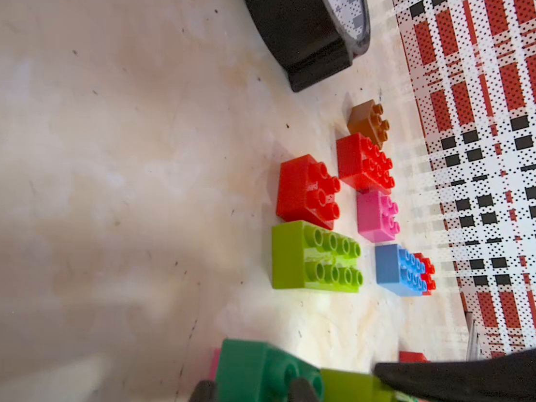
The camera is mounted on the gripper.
Would the pink brick @ [378, 226] mostly fit inside a crop of the image's left half?
no
To make 'the red block @ [308, 188] is ___ the camera than the pink brick @ [378, 226]' true, which would you put in the blank, closer to or farther from?
closer to
If the pink brick @ [378, 226] were picked up and set down right beside the red block @ [308, 188], would it have moved mostly toward the camera or away from the camera?
toward the camera
If every pixel's x were replaced by width minus x, which side would the pink brick @ [378, 226] land on, left or right?
left
